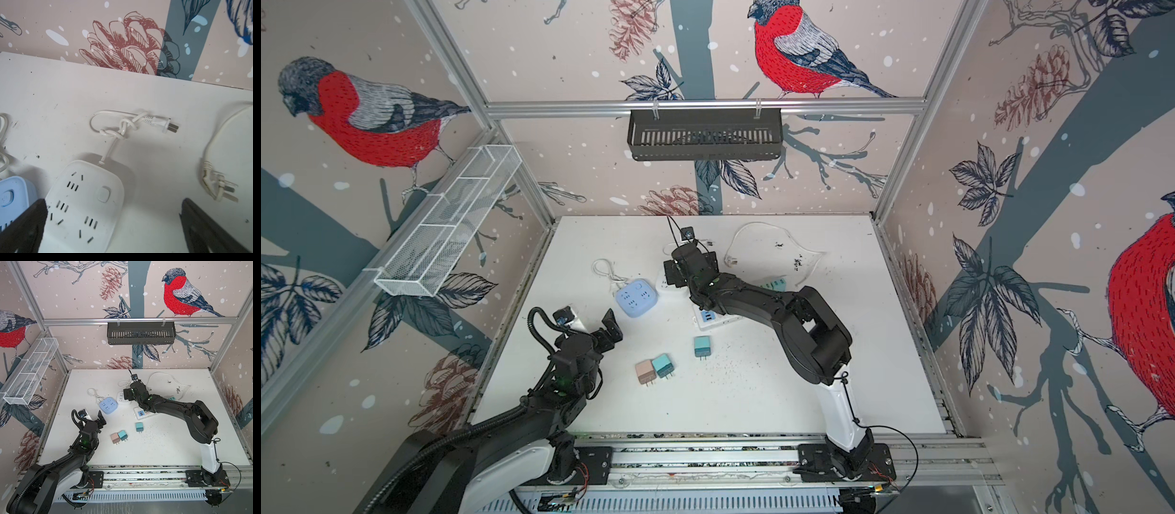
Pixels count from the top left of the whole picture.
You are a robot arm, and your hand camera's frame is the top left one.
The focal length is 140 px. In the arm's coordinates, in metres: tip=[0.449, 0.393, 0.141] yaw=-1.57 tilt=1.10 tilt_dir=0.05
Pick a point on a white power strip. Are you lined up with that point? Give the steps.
White power strip: pixel (87, 207)
Spot straight below the gripper: (119, 218)
Offset right in the image ~ -0.040 m
Offset up in the image ~ 0.011 m
Image right, in the arm's axes = (cos(yaw), sin(yaw)) = (cos(-1.57), sin(-1.57)) = (0.001, -1.000)
Image up, in the arm's axes = (-sin(yaw), cos(yaw)) = (1.000, 0.001)
Move = offset right * image right + offset up * image up = -0.040 * (0.001, -1.000) + 0.011 * (1.000, 0.001) = (0.011, 0.040) m
Target = tip + move = (0.449, 0.393) + (0.011, 0.040) = (0.460, 0.433) m
Distance to move = sqrt(0.011**2 + 0.040**2) = 0.041 m
Lined up (within 0.02 m)? 0.041 >= 0.02, so no
